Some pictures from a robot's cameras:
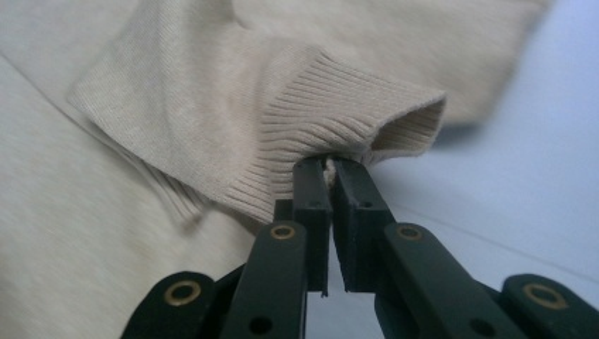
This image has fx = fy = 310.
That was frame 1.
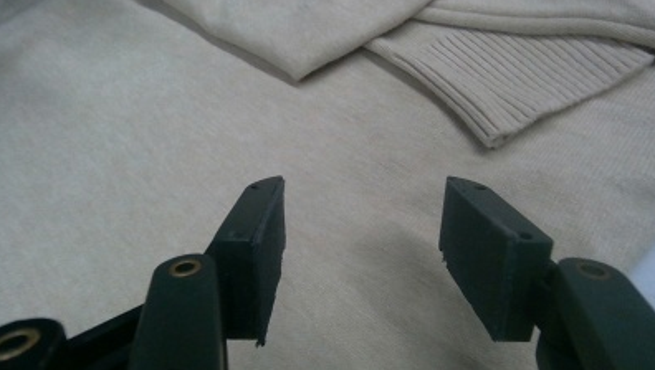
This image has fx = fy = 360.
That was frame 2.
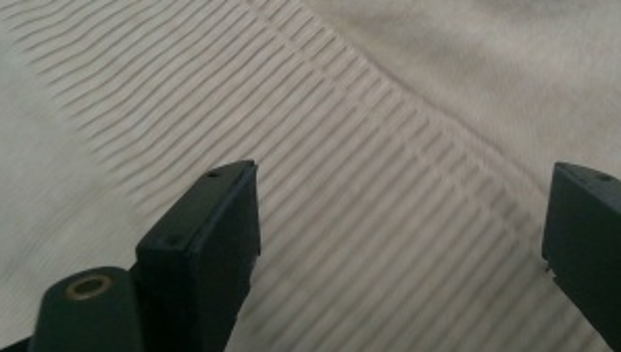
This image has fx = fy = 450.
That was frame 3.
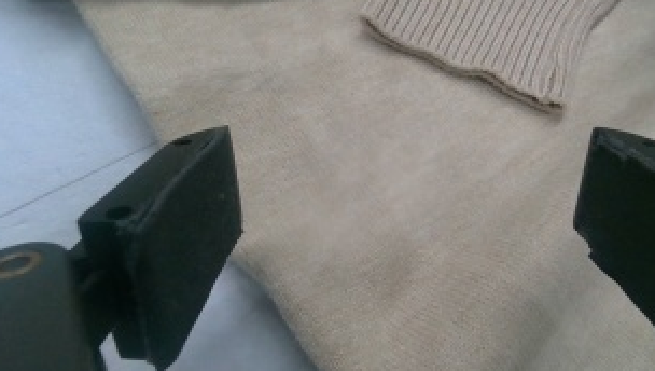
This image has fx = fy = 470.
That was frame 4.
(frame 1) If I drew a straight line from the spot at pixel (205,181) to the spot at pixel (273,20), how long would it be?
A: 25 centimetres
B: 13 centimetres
B: 13 centimetres
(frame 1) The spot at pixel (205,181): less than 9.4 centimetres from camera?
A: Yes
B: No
B: No
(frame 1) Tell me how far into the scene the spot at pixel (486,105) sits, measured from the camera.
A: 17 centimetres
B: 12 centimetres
A: 17 centimetres
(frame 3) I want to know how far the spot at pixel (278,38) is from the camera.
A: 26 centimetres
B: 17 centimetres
B: 17 centimetres
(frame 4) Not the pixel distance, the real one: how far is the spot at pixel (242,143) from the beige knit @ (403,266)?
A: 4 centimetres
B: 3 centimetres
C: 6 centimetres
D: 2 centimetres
C: 6 centimetres
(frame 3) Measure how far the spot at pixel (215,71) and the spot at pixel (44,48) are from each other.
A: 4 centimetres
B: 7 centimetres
B: 7 centimetres
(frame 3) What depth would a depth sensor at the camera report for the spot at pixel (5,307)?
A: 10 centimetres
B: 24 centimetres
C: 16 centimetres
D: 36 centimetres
C: 16 centimetres
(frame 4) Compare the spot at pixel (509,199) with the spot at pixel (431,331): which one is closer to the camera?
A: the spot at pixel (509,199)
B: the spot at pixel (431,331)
B: the spot at pixel (431,331)
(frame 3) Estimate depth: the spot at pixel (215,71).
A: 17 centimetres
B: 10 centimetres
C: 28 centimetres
A: 17 centimetres
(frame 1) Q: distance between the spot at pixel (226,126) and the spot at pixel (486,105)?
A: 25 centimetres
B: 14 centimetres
B: 14 centimetres
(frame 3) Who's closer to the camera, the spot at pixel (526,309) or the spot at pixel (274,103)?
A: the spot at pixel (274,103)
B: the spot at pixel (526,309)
B: the spot at pixel (526,309)
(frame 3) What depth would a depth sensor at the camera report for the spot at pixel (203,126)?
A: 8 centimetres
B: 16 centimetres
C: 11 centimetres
B: 16 centimetres
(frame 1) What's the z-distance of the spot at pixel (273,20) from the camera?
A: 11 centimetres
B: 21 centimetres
B: 21 centimetres
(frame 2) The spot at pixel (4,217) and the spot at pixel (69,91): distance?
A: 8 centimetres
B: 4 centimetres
A: 8 centimetres
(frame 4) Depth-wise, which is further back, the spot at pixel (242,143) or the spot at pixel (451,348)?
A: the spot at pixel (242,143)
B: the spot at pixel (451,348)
A: the spot at pixel (242,143)
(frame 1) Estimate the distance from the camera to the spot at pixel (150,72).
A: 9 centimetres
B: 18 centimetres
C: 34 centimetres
B: 18 centimetres
